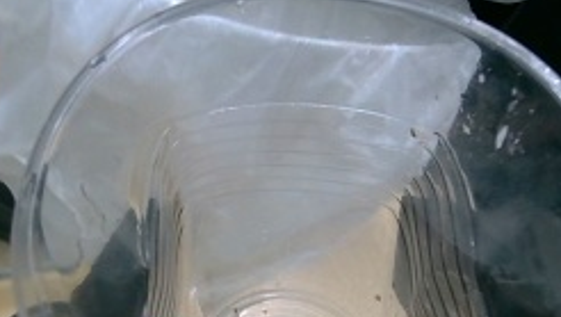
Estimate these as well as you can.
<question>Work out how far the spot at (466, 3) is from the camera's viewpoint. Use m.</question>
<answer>Approximately 0.279 m.</answer>
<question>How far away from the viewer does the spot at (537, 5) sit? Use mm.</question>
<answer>Its depth is about 1241 mm.</answer>
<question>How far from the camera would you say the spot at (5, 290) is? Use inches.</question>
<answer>Roughly 7.6 in.</answer>
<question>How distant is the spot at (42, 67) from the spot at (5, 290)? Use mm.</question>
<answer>Around 94 mm.</answer>
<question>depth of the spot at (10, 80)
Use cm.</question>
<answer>The spot at (10, 80) sits about 22.1 cm away.</answer>
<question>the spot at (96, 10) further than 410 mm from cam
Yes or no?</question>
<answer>no</answer>
